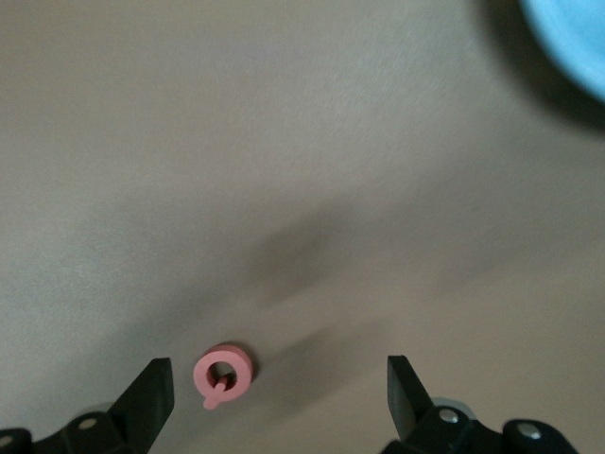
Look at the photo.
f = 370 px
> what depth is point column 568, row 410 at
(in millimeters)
It's about 226 millimeters away.
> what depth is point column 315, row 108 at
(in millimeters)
It's about 192 millimeters away.
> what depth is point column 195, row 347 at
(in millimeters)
It's about 211 millimeters away.
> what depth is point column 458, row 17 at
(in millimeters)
It's about 186 millimeters away.
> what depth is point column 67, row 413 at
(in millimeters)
It's about 214 millimeters away.
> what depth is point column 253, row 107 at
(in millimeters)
It's about 190 millimeters away.
